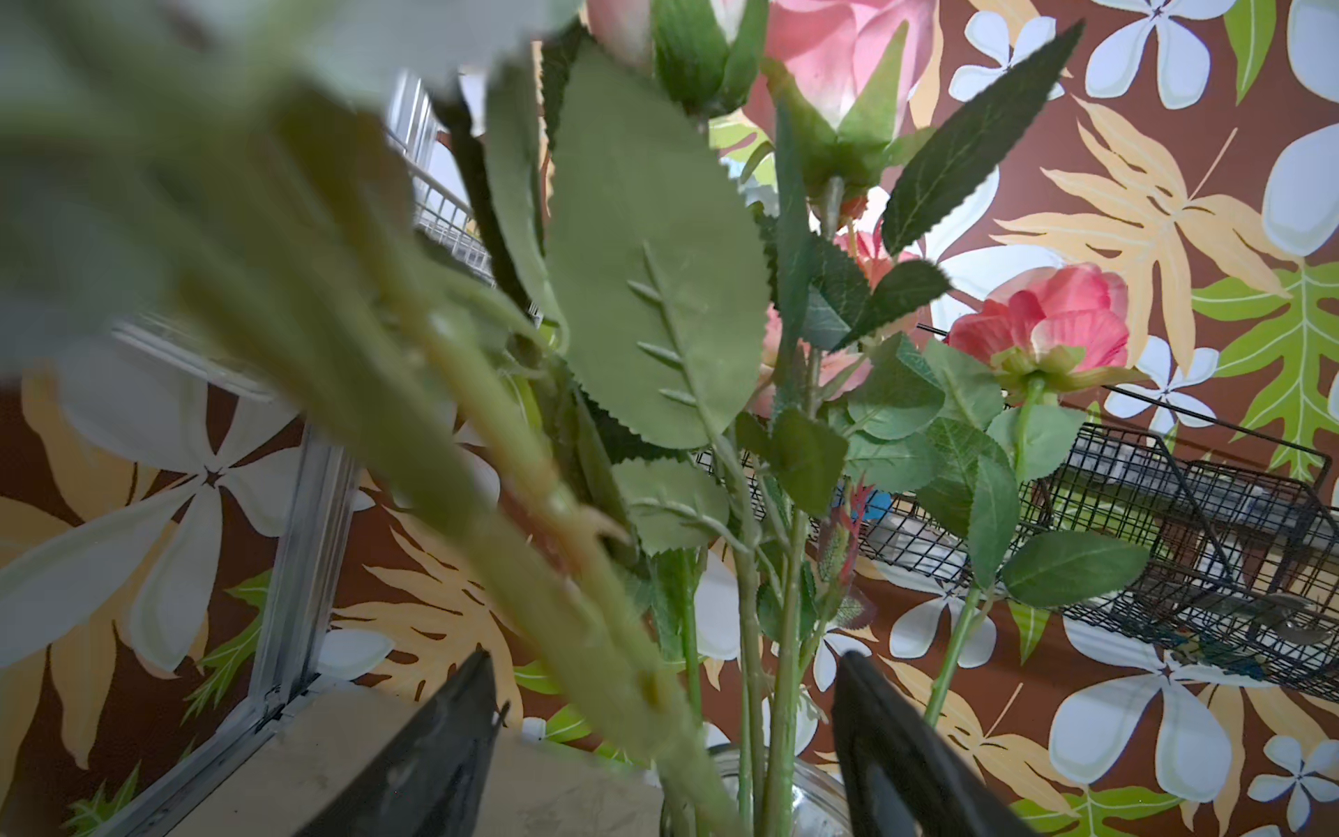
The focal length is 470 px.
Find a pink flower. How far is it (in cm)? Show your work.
Pixel: (1048, 326)
Edge pixels: (1034, 269), (1040, 371)
Span in pixels = sqrt((1040 - 1034)^2 + (371 - 269)^2) = 102 px
Actual span: about 5.2 cm
Depth = focal length * actual span / span in pixels = 470 * 5.2 / 102 = 24.0 cm
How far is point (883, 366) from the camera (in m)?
0.181
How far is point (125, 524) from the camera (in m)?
0.280
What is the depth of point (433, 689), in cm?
46.6
